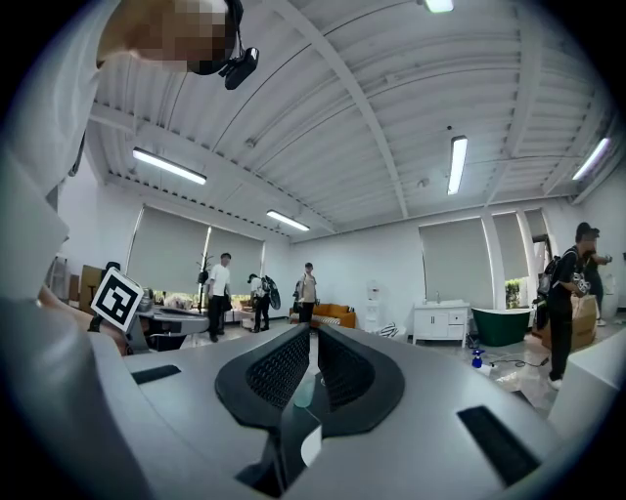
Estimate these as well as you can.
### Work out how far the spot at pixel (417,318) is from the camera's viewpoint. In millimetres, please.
2213 millimetres.

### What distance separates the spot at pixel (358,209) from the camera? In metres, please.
3.169 metres.

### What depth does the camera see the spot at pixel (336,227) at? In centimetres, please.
404.4 centimetres.

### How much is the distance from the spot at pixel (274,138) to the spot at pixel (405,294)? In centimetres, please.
362.6 centimetres.

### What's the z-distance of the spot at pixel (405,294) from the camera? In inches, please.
112.0 inches.

